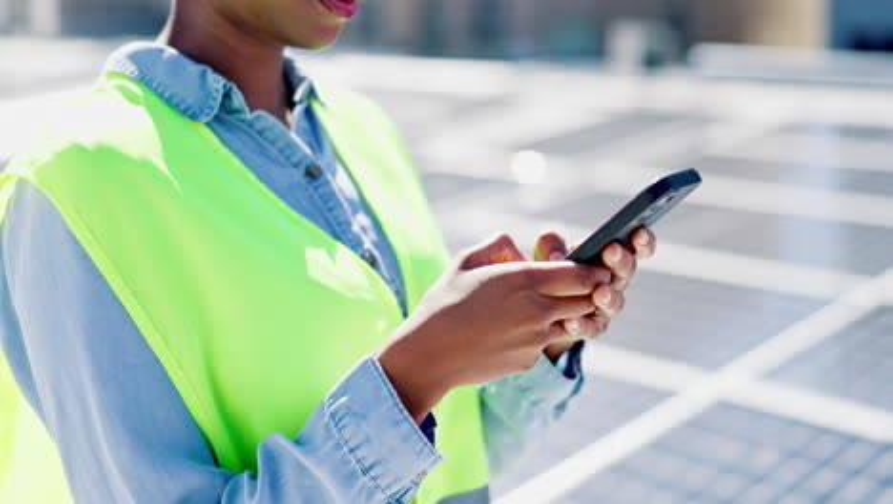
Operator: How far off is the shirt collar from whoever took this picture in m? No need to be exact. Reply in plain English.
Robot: The range from the camera to the shirt collar is 1.5 m.
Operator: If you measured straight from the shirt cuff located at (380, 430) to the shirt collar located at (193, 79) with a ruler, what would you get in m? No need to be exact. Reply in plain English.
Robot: The shirt cuff located at (380, 430) and the shirt collar located at (193, 79) sit about 0.3 m from each other.
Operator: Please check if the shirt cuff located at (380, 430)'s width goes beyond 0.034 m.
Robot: Yes
